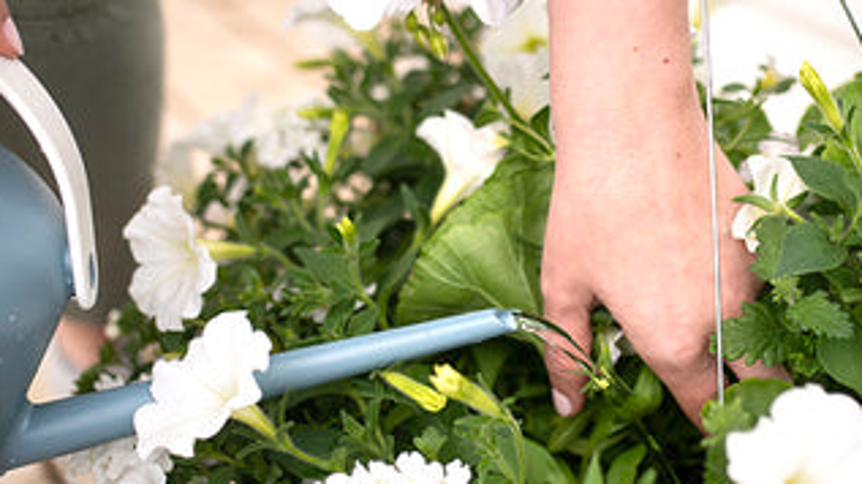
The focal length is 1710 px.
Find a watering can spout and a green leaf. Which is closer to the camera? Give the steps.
Watering can spout: pixel (273, 382), depth ≈ 77.7 cm
Green leaf: pixel (482, 251), depth ≈ 86.2 cm
Compare the depths: 77.7 < 86.2
Closer: watering can spout
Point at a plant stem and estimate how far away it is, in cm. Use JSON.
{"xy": [493, 85], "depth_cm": 88.2}
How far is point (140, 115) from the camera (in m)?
1.097
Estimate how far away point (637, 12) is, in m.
0.734
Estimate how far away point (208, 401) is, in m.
0.742
